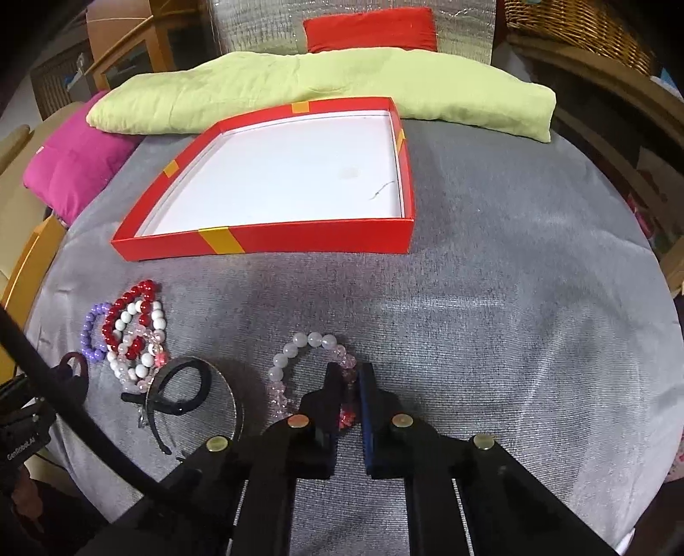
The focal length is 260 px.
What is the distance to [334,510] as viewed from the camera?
95 mm

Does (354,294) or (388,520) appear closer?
(388,520)

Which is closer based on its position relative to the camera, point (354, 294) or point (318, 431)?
point (318, 431)

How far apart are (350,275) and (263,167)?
0.541 ft

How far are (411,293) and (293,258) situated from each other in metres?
0.080

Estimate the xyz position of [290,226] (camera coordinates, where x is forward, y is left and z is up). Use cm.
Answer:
(14.8, 3.3, 4.4)

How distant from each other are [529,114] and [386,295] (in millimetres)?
392

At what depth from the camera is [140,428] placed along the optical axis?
11.6 cm

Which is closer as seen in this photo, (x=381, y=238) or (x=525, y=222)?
(x=381, y=238)

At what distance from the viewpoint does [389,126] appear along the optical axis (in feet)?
0.879

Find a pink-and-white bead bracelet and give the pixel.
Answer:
[299,347]

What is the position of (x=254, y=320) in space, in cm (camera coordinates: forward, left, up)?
(14.8, 5.4, -1.1)

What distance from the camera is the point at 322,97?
0.299 meters

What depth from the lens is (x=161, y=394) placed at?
126mm

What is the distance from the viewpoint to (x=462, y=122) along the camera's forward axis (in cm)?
29.2

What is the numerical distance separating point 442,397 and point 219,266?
0.166 meters

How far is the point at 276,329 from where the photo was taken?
0.144 meters

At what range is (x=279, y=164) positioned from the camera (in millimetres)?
232
